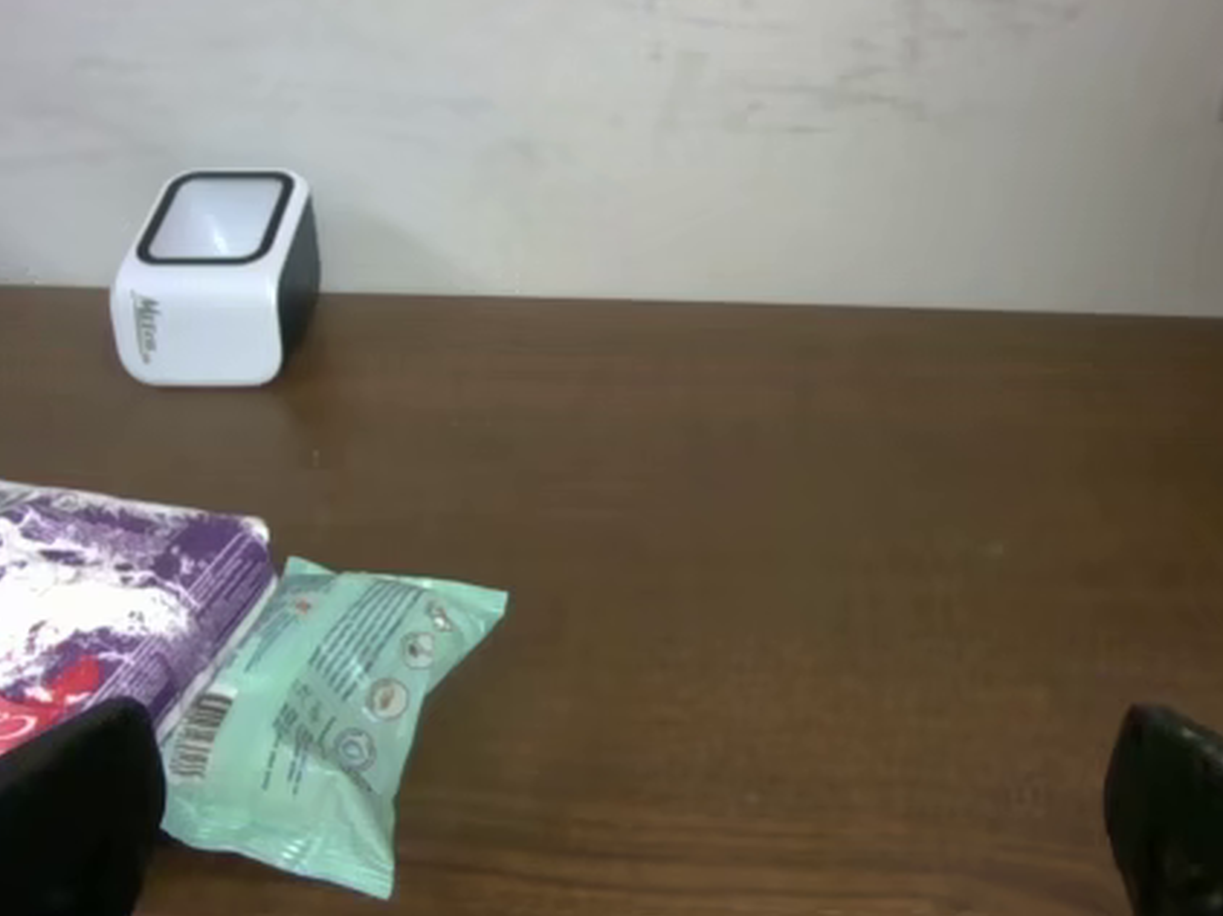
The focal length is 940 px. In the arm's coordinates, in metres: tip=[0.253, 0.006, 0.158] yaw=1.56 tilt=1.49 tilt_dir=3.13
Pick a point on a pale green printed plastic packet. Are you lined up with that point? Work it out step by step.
Pale green printed plastic packet: pixel (294, 734)
Where the gripper would land if lowered vertically: below the image
Offset right in the image ≈ -0.092 m
Offset up in the image ≈ 0.117 m
Image right, in the arm's axes = (cos(yaw), sin(yaw)) = (cos(1.56), sin(1.56)) = (0.011, 1.000)
Image up, in the arm's axes = (-sin(yaw), cos(yaw)) = (-1.000, 0.011)
Move = offset right × image right + offset up × image up = -0.092 × (0.011, 1.000) + 0.117 × (-1.000, 0.011) = (-0.118, -0.091) m
Goal = tip + move = (0.253, 0.006) + (-0.118, -0.091) = (0.135, -0.085) m
Distance to move = √((-0.118)² + (-0.091)²) = 0.149 m
Lined up (within 0.02 m)? 0.149 ≥ 0.02, so no
